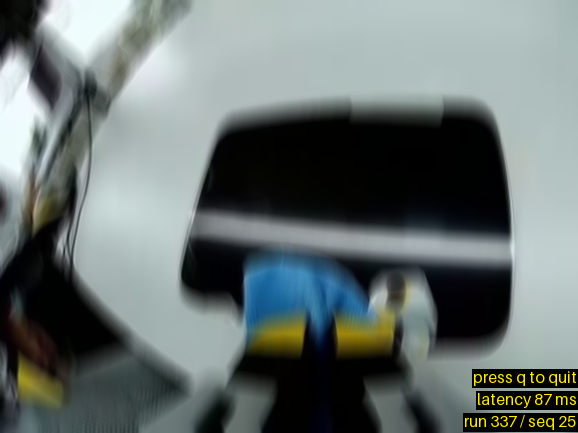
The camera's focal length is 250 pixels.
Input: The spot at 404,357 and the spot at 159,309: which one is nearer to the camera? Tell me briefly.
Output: The spot at 404,357 is closer.
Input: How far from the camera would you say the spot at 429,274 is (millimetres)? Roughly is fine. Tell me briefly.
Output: Around 116 millimeters.
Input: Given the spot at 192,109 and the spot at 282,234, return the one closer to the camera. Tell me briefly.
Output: It's the spot at 282,234.
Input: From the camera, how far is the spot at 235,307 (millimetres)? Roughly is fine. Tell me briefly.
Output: Roughly 158 millimeters from the viewpoint.
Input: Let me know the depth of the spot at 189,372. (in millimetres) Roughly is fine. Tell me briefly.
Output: Around 159 millimeters.
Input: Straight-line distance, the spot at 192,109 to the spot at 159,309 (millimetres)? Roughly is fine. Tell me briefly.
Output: That's roughly 226 millimeters.
